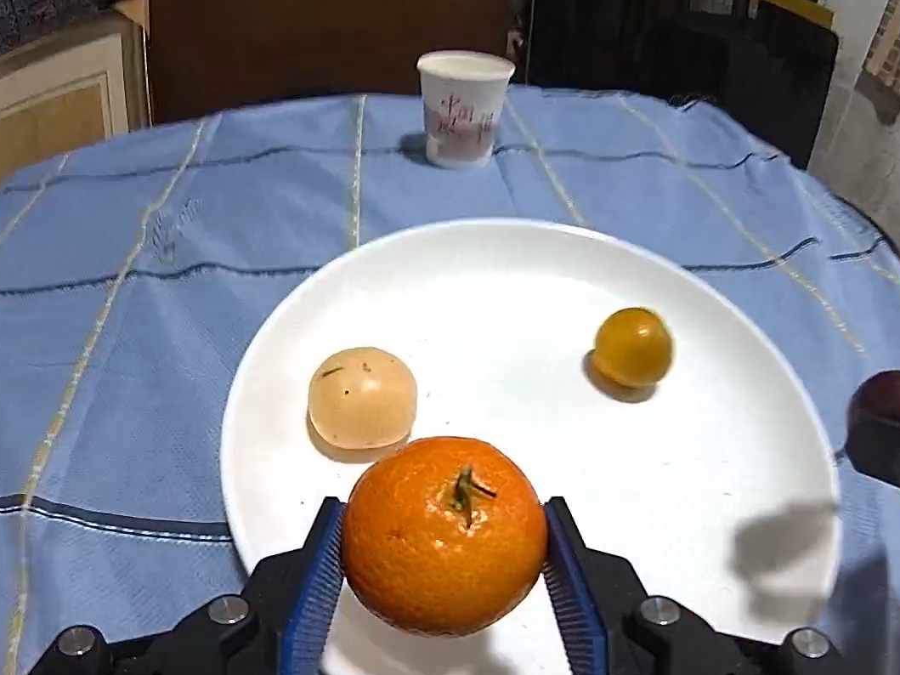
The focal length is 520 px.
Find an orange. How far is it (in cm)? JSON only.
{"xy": [442, 537], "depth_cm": 10.0}
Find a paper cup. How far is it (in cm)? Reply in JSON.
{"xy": [461, 85], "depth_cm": 33.0}
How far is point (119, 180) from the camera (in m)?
0.369
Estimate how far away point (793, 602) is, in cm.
15.0
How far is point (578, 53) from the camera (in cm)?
100.6
